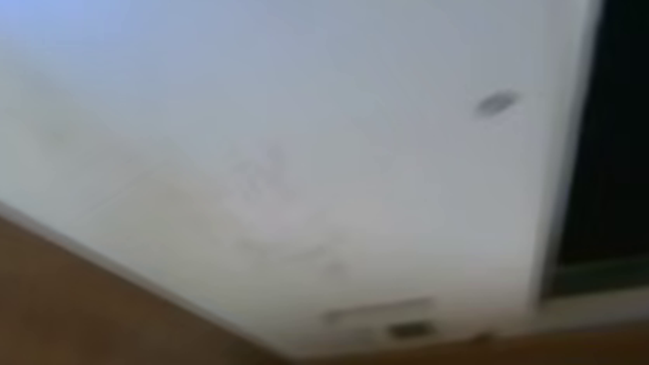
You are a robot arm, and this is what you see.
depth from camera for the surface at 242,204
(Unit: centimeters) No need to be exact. Around 36 cm
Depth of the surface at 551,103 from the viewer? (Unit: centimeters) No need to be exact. Around 29 cm
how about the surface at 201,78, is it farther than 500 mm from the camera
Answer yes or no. No
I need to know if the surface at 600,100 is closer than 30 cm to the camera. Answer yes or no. No
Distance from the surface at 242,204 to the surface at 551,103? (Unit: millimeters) Around 204 mm
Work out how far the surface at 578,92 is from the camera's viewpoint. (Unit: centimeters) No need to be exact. Around 30 cm
